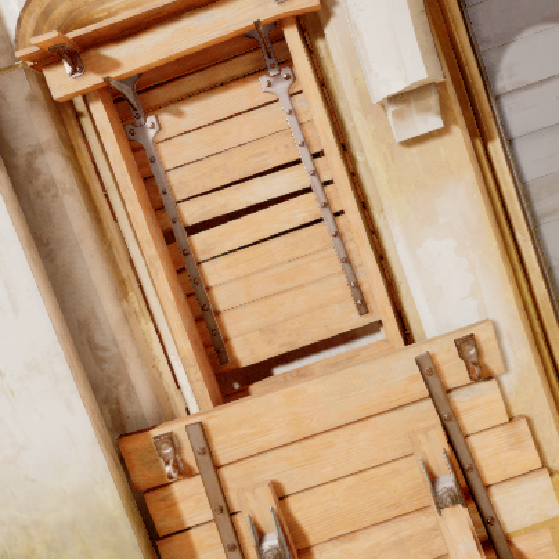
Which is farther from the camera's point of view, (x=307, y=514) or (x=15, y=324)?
(x=307, y=514)

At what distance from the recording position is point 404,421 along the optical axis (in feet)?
8.63

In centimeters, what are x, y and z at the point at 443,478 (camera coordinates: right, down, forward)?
(95, 111, 260)

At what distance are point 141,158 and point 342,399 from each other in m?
1.86

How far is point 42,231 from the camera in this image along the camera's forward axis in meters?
2.67

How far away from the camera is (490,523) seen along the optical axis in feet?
8.73

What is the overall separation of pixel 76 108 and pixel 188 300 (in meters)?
1.33

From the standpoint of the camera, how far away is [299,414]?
2.69 metres

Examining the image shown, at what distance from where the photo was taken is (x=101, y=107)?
2.52 metres

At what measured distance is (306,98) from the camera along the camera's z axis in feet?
7.81

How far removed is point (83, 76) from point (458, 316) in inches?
98.1

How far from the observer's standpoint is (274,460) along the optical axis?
9.04 ft

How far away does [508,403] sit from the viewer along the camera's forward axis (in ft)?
8.51

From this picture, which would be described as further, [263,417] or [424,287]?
[263,417]

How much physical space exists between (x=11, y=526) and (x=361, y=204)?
262 cm

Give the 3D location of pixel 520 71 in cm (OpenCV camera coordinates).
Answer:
(145, -125, 237)

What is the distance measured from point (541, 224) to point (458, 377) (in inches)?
41.6

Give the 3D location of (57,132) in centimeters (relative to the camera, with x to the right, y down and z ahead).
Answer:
(-128, -88, 265)

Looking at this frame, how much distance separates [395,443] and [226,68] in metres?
2.43

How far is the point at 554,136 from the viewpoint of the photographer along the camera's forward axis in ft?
7.97
